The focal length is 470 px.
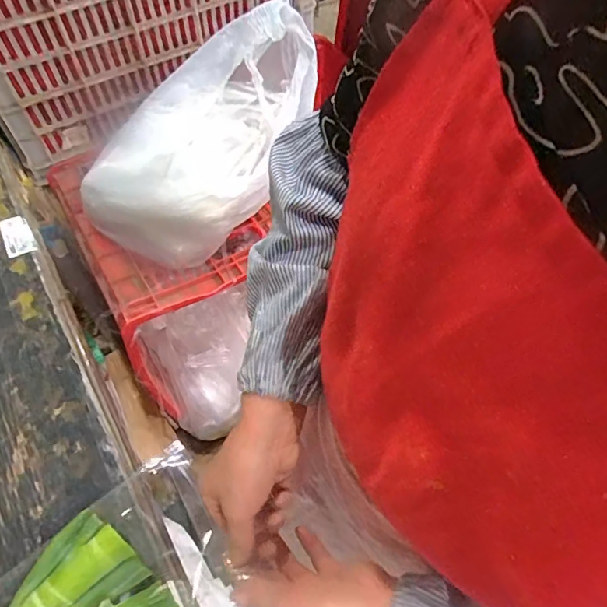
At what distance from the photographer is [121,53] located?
2.717ft

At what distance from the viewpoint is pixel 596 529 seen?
160 mm

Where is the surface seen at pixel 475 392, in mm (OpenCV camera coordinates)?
(72, 38, 194)

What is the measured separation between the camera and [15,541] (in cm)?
38.8

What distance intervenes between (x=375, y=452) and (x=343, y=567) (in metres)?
0.141

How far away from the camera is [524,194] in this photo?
155 millimetres

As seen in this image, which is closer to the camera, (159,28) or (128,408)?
(159,28)

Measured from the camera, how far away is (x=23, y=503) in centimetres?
40.8

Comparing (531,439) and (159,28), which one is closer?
(531,439)

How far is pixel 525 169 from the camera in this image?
15.4 centimetres

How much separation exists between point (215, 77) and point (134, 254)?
326 mm

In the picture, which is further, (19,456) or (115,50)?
(115,50)

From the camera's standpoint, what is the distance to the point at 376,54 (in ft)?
0.896

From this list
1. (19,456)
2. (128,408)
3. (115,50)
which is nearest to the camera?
(19,456)

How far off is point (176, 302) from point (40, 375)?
28.8 centimetres

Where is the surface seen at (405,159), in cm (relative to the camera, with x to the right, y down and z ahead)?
(4.6, -6.4, 21.2)

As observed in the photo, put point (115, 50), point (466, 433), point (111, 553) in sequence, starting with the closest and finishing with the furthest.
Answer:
point (466, 433) < point (111, 553) < point (115, 50)

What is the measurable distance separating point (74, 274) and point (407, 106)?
842 mm

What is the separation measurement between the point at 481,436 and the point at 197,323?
89.8 centimetres

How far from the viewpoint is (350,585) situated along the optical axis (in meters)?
0.322

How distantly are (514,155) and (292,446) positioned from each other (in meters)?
0.285

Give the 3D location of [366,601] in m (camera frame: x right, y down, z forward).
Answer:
(0.043, 0.202, 0.307)

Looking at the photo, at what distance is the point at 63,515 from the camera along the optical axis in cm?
40.0
